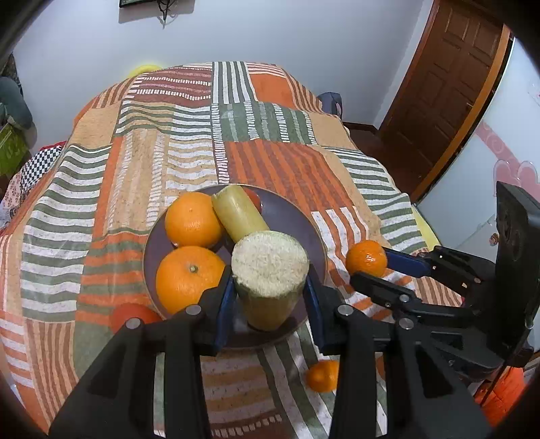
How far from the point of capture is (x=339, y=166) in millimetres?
350

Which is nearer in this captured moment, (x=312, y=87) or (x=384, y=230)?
(x=384, y=230)

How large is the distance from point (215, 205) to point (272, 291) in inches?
4.43

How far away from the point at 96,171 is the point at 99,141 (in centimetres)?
7.1

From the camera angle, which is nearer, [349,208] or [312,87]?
[349,208]

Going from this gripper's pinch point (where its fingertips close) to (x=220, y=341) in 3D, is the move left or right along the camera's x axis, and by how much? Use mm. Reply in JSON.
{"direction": "left", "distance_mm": 19}

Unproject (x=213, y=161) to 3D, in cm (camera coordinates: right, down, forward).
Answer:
(-8.8, -8.5, 30.0)

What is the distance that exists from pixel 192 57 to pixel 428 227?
1316 millimetres

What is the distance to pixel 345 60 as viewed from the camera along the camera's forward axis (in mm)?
1183

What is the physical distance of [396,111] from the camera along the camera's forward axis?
1604mm

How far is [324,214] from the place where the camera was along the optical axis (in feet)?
0.90

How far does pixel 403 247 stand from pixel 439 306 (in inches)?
8.02

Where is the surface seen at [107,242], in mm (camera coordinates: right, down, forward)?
(-193, 30, 187)

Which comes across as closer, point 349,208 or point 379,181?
point 349,208

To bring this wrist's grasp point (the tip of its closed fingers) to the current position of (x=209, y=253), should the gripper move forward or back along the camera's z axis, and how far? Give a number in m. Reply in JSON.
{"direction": "forward", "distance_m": 0.037}

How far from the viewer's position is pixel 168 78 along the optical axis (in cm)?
37.4

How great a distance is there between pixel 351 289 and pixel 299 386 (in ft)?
0.38

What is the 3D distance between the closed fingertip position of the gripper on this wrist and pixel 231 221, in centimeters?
6.7

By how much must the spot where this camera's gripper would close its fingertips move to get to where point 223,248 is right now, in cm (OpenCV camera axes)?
(-5.2, -0.2, 9.0)

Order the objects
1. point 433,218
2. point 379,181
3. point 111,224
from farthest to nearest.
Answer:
point 433,218 → point 379,181 → point 111,224

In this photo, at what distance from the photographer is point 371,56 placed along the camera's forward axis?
46.68 inches

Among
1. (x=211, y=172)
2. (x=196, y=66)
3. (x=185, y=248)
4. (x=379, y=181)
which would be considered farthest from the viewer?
(x=196, y=66)

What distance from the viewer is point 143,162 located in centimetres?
25.9

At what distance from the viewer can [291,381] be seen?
0.472 feet

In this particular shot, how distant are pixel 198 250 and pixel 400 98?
2235 mm

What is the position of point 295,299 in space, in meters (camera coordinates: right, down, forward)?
(0.013, 0.044, 0.106)

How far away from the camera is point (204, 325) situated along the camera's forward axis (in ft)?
0.23
